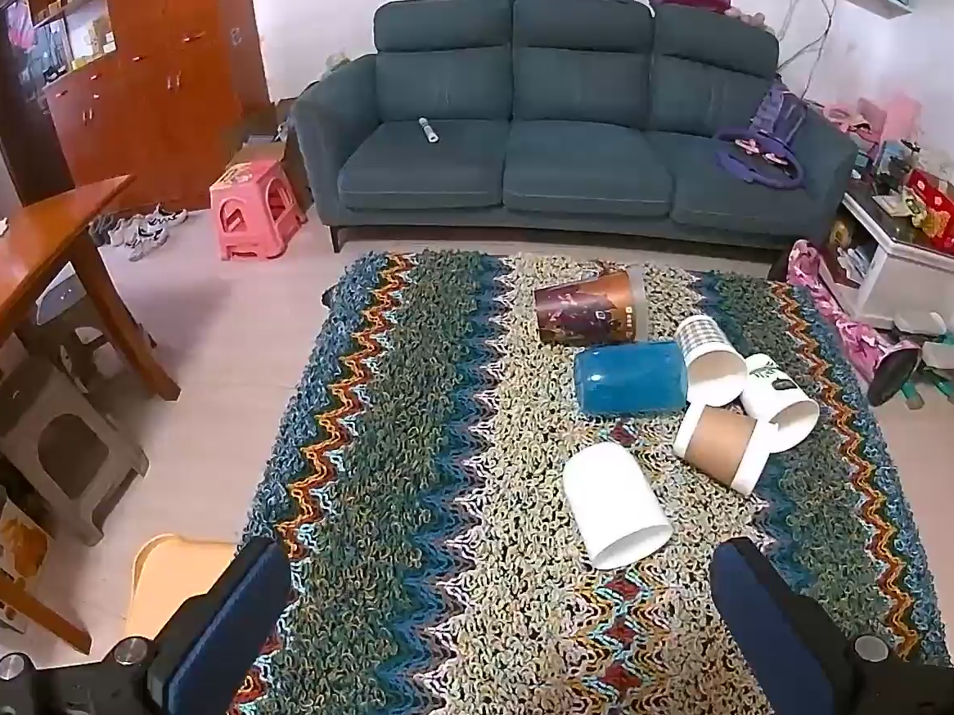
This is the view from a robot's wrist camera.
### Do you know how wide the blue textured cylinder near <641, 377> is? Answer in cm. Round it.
That'd be about 7 cm.

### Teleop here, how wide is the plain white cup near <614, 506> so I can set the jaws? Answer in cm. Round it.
Something like 6 cm.

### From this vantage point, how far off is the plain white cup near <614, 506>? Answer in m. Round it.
The depth is 0.36 m.

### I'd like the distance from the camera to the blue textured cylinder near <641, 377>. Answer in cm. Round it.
Roughly 45 cm.

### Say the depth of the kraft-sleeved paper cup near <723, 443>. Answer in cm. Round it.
Looks like 39 cm.

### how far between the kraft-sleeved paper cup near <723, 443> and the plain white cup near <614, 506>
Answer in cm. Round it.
My estimate is 12 cm.

